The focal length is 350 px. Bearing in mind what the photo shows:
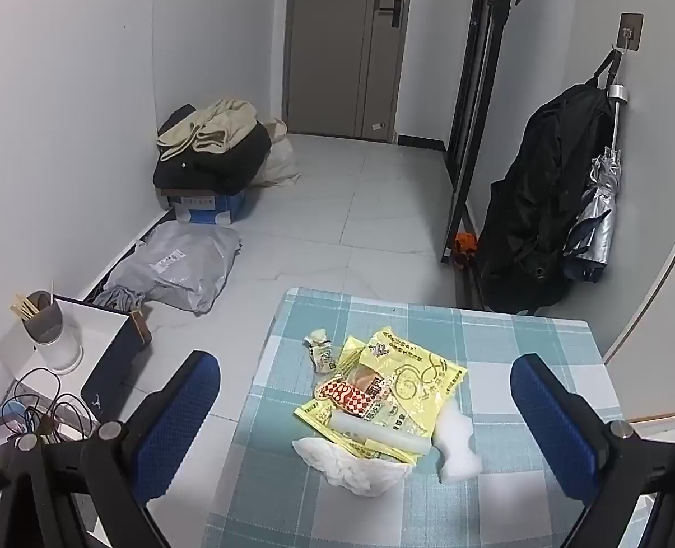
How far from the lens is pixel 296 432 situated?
297 millimetres

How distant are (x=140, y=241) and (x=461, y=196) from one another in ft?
3.695

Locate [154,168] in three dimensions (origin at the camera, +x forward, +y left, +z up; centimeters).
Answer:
(114.4, 70.7, 39.5)

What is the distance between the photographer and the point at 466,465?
25.3 cm

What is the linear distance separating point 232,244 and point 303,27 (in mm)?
1820

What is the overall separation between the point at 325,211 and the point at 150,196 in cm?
73.9

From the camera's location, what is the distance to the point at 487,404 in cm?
32.3

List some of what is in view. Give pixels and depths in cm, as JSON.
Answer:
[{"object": "tiled floor", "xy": [363, 215], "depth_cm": 147.5}, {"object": "umbrella", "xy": [596, 209], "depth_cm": 40.4}, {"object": "checked tablecloth", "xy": [504, 344], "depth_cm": 38.6}, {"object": "small crumpled wrapper", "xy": [320, 349], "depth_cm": 37.2}, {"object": "grey parcel bag", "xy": [179, 266], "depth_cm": 91.9}, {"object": "pale translucent tube", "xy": [380, 430], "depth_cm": 28.4}]

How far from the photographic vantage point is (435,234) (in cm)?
138.0

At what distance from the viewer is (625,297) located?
1.265 feet

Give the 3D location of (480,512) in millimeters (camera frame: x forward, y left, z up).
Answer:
(232, -121, -214)

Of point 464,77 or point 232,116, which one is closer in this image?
point 232,116

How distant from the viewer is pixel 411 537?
0.220 m

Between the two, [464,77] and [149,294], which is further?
[464,77]

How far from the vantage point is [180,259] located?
938 mm

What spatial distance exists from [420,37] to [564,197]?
6.722 ft

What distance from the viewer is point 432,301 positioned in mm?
1066

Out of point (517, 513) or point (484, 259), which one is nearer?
point (517, 513)
